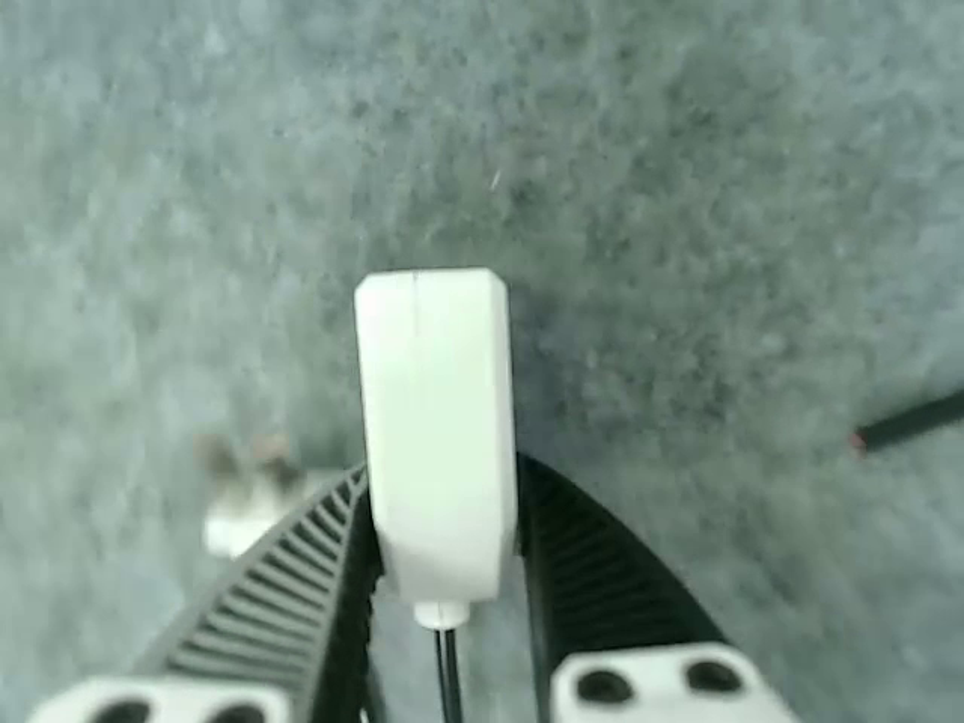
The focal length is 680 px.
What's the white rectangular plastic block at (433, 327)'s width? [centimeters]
2.1 cm.
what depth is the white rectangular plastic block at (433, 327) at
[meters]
0.093 m.
